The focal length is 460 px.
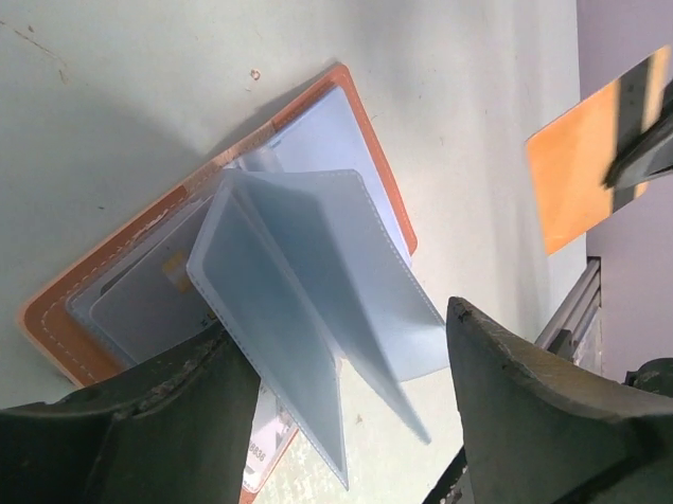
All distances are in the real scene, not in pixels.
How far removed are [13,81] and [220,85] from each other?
0.061 meters

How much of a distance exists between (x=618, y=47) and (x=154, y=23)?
626 mm

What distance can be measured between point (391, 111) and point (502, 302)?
0.203m

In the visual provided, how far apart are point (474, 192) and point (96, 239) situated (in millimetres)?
253

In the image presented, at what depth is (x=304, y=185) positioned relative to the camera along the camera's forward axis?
130 mm

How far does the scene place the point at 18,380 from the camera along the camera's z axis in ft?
0.381

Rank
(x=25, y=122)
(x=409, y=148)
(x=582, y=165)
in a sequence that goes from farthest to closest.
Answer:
(x=409, y=148), (x=582, y=165), (x=25, y=122)

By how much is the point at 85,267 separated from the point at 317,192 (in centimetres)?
6.5

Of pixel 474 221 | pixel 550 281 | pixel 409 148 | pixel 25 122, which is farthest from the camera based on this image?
pixel 550 281

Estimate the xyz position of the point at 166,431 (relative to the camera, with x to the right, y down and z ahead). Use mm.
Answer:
(-27, 29, 73)

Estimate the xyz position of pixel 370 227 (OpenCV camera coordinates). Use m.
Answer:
(0.010, -0.007, 0.135)

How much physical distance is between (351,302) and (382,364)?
0.028m

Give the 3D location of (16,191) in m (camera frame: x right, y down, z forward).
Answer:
(-0.078, -0.015, 0.114)

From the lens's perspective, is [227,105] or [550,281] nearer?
[227,105]

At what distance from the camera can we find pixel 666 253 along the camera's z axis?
602mm

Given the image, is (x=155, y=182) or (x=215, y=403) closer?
(x=215, y=403)

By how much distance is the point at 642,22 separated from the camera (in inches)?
21.24

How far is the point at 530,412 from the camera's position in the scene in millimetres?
73

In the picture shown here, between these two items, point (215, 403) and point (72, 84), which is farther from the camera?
point (72, 84)

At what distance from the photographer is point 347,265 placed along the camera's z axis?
142 mm

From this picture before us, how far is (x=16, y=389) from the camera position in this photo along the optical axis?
11.6 cm

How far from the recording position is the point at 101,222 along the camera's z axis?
0.426 feet

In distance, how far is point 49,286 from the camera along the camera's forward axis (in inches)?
4.64
